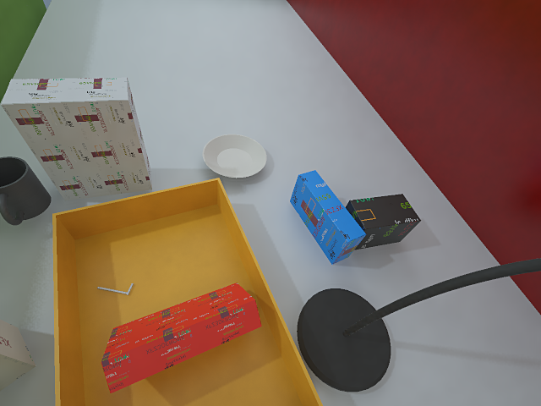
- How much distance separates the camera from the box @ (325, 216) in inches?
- About 19.6 in.
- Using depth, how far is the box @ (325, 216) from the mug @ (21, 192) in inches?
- About 19.8 in.
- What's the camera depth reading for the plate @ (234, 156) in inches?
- About 26.1 in.
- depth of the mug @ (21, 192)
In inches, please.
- About 17.8 in.
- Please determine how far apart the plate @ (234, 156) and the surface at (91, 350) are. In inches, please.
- About 17.7 in.
